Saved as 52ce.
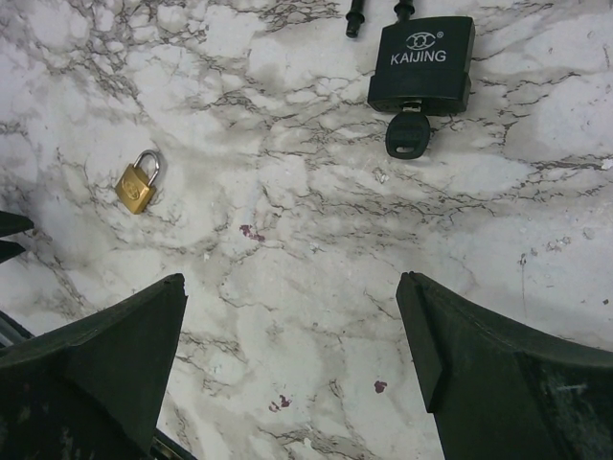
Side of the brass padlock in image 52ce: left.
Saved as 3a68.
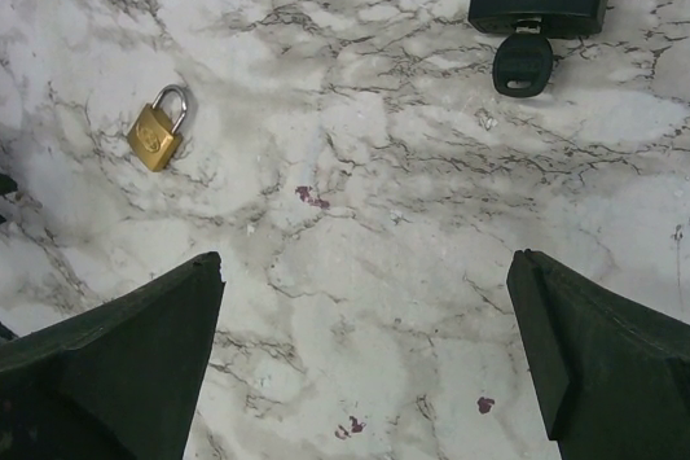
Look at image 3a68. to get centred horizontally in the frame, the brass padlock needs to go right.
